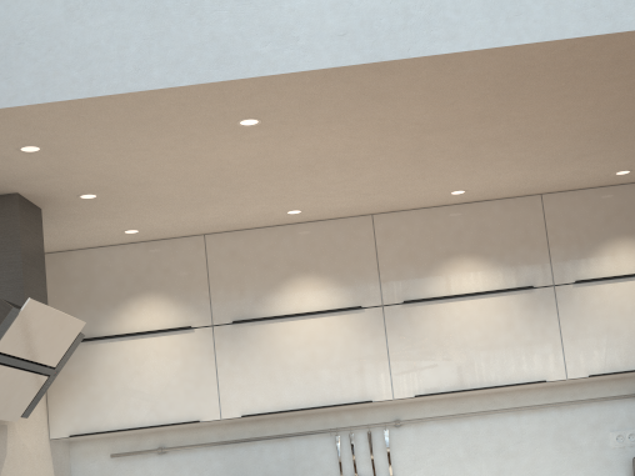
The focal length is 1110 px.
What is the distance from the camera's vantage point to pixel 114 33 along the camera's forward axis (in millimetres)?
3694

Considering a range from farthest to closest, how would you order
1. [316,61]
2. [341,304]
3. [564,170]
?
1. [341,304]
2. [564,170]
3. [316,61]

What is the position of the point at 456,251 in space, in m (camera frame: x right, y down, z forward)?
(0.70, 0.07, 5.55)

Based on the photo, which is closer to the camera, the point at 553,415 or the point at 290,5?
the point at 290,5

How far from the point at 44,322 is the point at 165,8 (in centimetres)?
154

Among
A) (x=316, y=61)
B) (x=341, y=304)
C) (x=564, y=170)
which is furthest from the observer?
(x=341, y=304)

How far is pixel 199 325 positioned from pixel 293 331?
474mm

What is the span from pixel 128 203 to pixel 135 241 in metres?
0.76

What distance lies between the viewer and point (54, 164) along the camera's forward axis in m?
4.31

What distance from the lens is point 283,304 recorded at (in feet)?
18.3

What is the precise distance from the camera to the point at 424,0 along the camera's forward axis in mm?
3618

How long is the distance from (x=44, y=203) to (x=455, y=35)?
2.09 meters

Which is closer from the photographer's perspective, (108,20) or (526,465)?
(108,20)

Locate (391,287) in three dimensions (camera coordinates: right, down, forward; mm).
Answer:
(373, 251, 5537)

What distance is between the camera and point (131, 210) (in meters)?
5.09

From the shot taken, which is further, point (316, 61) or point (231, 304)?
point (231, 304)

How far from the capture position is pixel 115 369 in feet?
18.3

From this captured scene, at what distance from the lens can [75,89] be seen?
3667mm

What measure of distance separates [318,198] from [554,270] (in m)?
1.26

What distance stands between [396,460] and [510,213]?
140cm

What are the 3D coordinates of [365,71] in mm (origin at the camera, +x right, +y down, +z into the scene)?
(159, -543, 3666)

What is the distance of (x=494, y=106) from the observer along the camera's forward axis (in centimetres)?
415

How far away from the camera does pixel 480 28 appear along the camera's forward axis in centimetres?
358
